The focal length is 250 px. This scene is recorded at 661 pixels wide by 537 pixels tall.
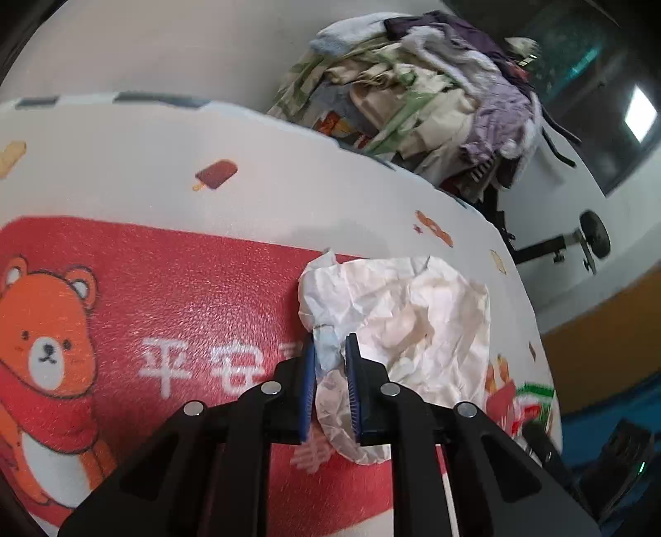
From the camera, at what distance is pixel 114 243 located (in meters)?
0.101

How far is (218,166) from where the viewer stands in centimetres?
16.3

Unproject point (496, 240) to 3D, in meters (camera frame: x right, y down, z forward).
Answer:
(0.330, -0.067, 0.420)

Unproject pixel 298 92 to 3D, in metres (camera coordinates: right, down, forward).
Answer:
(-0.093, -0.568, 0.642)

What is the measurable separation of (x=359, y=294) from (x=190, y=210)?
11.3 centimetres

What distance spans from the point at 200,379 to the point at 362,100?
62.1 centimetres

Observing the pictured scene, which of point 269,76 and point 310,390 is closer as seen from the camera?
point 310,390

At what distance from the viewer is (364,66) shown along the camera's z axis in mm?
488

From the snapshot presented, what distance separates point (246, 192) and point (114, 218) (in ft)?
0.305

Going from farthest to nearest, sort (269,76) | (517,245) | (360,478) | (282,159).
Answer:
1. (517,245)
2. (269,76)
3. (282,159)
4. (360,478)

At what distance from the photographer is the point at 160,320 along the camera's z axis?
101 mm

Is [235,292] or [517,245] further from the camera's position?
[517,245]

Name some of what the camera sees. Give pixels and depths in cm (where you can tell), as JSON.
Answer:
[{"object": "crumpled white paper", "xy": [413, 322], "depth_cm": 13.4}, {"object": "printed table mat", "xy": [165, 165], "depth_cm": 14.0}, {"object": "wrapper", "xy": [533, 403]}]

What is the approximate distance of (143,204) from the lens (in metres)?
0.120

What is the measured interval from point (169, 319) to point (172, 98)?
0.230 m

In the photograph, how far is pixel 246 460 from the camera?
0.047 metres

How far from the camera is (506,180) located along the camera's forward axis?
2.035 ft

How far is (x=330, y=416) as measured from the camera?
11.0 cm
